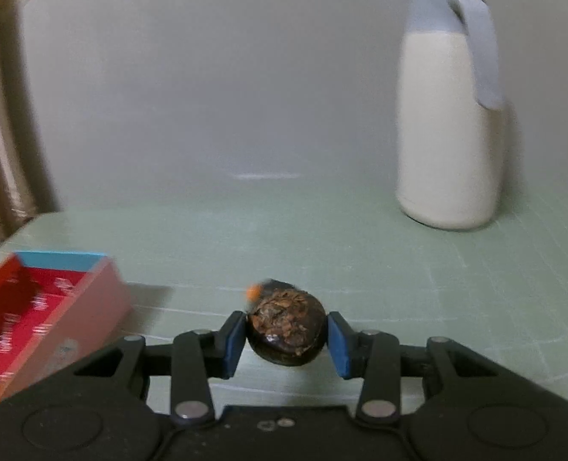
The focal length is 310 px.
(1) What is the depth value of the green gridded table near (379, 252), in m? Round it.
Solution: 0.30 m
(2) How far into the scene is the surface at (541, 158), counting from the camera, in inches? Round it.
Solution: 14 in
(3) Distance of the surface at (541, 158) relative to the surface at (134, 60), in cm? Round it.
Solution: 66 cm
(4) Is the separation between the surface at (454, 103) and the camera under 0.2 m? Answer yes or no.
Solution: no
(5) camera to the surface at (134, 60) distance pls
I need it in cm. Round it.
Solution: 43 cm
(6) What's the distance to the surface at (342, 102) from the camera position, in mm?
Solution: 398 mm
